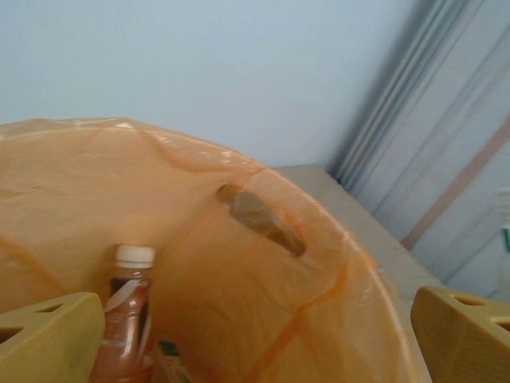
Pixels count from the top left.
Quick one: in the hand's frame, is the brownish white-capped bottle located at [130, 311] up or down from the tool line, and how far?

140 mm down.

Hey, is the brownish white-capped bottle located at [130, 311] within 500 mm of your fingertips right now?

Yes.

